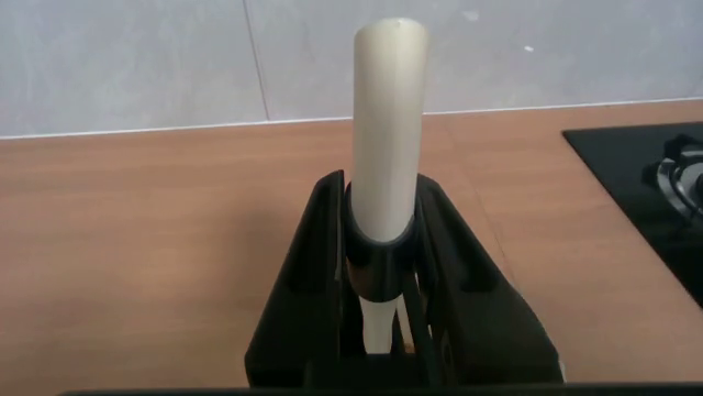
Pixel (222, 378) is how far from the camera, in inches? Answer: 12.5
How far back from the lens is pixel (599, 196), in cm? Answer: 51.2
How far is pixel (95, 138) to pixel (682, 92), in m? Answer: 1.018
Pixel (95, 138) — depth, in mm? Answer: 549
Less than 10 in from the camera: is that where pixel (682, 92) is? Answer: nope
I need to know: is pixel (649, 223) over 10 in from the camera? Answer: yep
